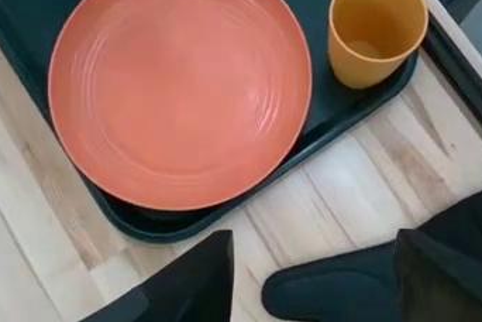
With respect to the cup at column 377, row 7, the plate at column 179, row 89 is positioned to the left in the frame.
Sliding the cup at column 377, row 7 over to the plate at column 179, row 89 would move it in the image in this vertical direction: down.
